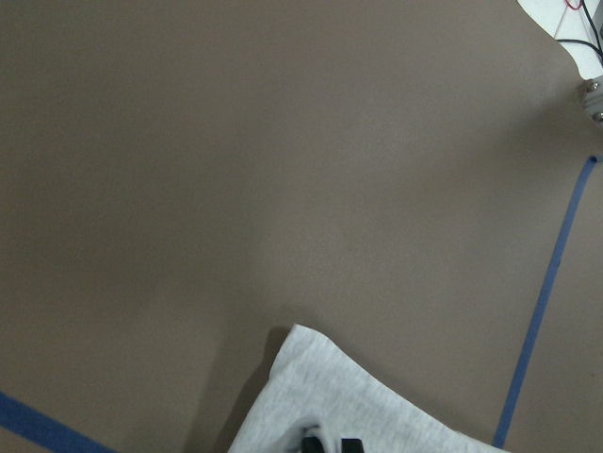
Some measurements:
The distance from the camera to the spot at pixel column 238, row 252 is 22.0 centimetres.
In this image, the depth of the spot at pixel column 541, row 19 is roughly 55.1 centimetres.
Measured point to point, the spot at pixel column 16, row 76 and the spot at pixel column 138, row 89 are 5.0 centimetres apart.
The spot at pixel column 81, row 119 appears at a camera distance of 19.7 centimetres.
